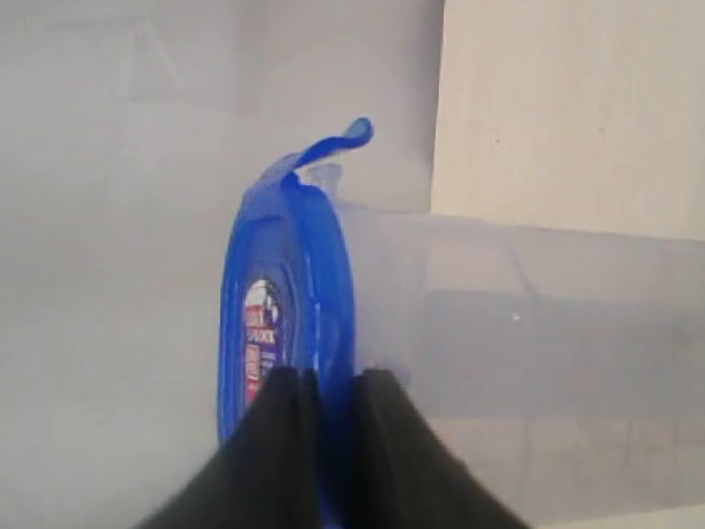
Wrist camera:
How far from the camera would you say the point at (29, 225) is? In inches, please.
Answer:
16.7 inches
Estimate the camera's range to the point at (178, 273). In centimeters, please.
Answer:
45.0 centimeters
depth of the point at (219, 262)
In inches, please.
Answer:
18.0 inches
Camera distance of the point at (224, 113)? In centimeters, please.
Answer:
45.3 centimeters
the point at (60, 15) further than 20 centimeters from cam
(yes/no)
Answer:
Yes
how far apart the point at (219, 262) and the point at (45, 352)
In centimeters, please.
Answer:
10.7 centimeters
